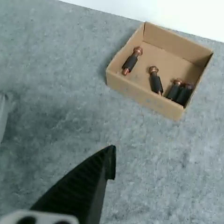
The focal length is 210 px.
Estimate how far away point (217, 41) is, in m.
0.482
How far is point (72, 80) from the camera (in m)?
0.413
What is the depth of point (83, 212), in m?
0.079
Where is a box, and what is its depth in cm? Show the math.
Location: (141, 95)
Edge pixels: (120, 49), (195, 87)
Span in the image = sqrt((195 - 120)**2 + (87 - 49)**2) = 84 px
Physical span ~ 15.9 cm
Depth = focal length * physical span / span in the image = 210 * 15.9 / 84 = 39.8 cm
